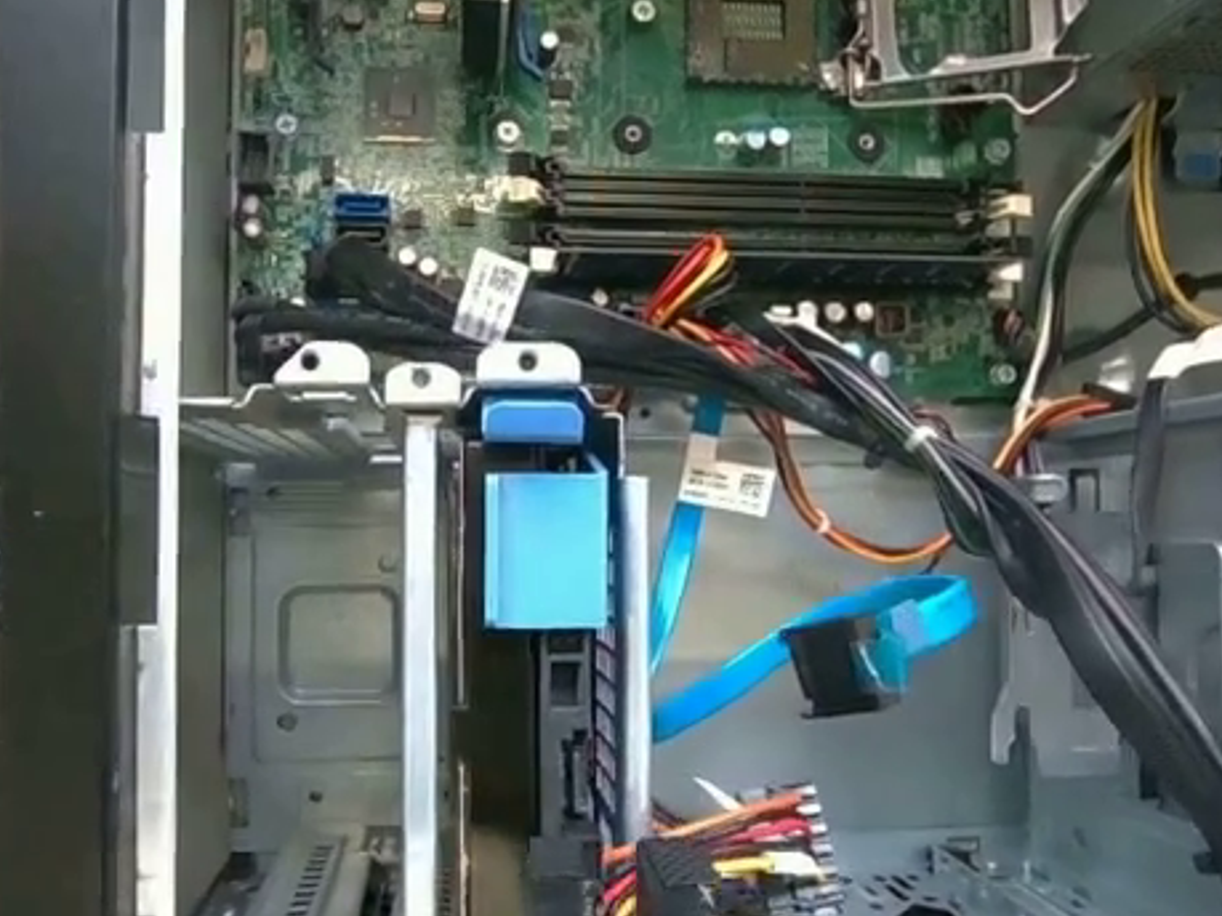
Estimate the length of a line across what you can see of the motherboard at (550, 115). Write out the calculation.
Actual size ≈ 24.3 cm
Edges: (235, 115), (1013, 115)
Apparent size = 1013 - 235 = 778 px
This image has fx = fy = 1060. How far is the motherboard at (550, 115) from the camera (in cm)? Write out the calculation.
Distance from the camera = focal length · actual size / apparent size = 1060 · 24.3 / 778 = 33.1 cm
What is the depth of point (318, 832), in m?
0.322
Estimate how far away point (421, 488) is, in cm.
17.9
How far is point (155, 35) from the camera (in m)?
0.164
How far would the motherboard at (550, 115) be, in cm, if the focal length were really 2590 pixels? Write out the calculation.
Distance from the camera = focal length · actual size / apparent size = 2590 · 24.3 / 778 = 80.9 cm
